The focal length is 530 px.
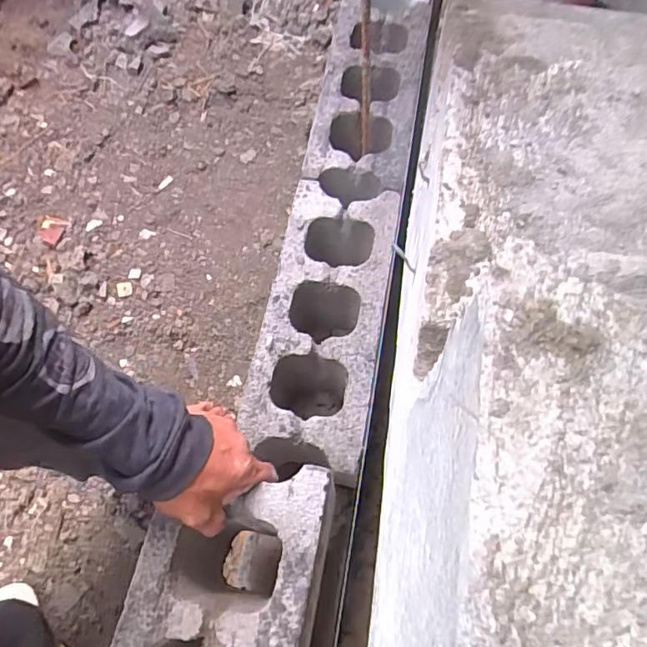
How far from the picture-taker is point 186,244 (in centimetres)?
126.8

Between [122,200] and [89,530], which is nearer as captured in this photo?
[89,530]

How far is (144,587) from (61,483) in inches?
26.43

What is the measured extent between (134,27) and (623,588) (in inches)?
72.74

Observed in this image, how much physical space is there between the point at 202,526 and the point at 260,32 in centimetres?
159.9

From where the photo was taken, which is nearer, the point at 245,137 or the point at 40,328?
the point at 40,328

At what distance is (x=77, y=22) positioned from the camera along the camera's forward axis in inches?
65.12

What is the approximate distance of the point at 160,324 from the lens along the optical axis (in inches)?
45.75

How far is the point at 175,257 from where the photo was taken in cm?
124.5

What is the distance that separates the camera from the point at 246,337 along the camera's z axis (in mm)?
1166

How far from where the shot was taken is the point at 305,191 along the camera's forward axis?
30.73 inches

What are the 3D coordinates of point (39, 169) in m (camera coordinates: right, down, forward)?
(-0.750, -0.406, 1.397)

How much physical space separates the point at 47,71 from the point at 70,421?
1.585m

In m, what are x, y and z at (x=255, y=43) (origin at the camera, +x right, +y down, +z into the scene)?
(-0.208, -0.854, 1.614)

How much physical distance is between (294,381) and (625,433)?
2.159 ft

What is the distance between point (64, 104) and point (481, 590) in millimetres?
1759

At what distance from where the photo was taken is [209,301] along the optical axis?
1.190 meters

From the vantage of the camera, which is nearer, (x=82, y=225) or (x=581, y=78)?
(x=581, y=78)

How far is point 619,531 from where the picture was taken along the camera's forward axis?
0.340ft

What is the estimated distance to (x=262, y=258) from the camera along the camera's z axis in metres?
1.252

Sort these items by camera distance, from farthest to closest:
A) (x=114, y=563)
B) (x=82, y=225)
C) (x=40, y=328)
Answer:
(x=82, y=225), (x=114, y=563), (x=40, y=328)

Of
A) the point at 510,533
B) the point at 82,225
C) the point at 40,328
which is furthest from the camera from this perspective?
the point at 82,225

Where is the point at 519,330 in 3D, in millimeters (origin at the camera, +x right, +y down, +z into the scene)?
(45, 2, 121)
